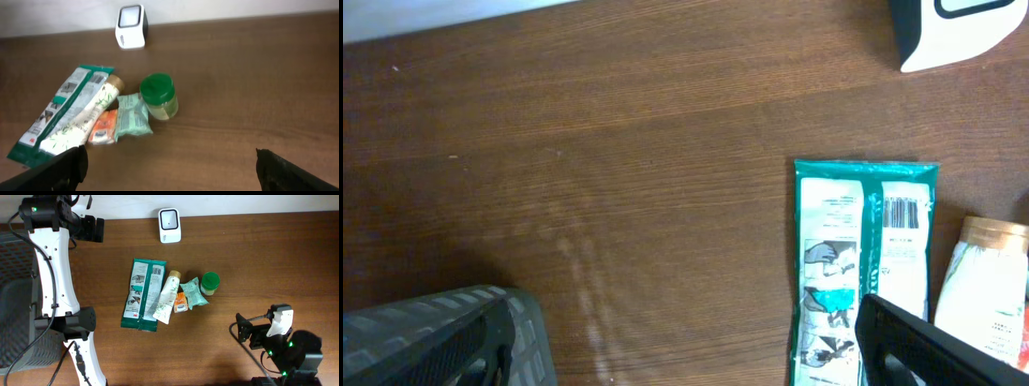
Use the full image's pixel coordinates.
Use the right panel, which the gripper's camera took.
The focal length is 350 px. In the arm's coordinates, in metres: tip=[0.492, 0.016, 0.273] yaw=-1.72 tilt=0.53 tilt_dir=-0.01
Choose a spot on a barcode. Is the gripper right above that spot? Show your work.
Barcode: pixel (901, 213)
Spot straight below the gripper: (706, 241)
Offset right in the picture ≈ 0.194 m
Offset up in the picture ≈ 0.034 m
Picture right, in the arm's axes = (cos(yaw), sin(yaw)) = (cos(-1.72), sin(-1.72)) = (-0.149, -0.989)
Picture up, in the arm's axes = (-sin(yaw), cos(yaw)) = (0.989, -0.149)
Move = offset right × picture right + offset up × picture up = 0.194 × (-0.149, -0.989) + 0.034 × (0.989, -0.149) = (0.005, -0.197) m
New position = tip + move = (0.492, 0.016) + (0.005, -0.197) = (0.497, -0.181) m
Length of the move = √(0.005² + (-0.197)²) = 0.197 m
Lined up (within 0.02 m)? 0.197 ≥ 0.02, so no
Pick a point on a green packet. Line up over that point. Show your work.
Green packet: pixel (862, 273)
Spot straight below the gripper: (706, 241)
Offset right in the picture ≈ 0.156 m
Offset up in the picture ≈ -0.026 m
Picture right, in the arm's axes = (cos(yaw), sin(yaw)) = (cos(-1.72), sin(-1.72)) = (-0.149, -0.989)
Picture up, in the arm's axes = (-sin(yaw), cos(yaw)) = (0.989, -0.149)
Move = offset right × picture right + offset up × picture up = 0.156 × (-0.149, -0.989) + (-0.026) × (0.989, -0.149) = (-0.049, -0.150) m
New position = tip + move = (0.492, 0.016) + (-0.049, -0.150) = (0.443, -0.134) m
Length of the move = √((-0.049)² + (-0.150)²) = 0.158 m
Already lined up (within 0.02 m)? 0.158 ≥ 0.02, so no
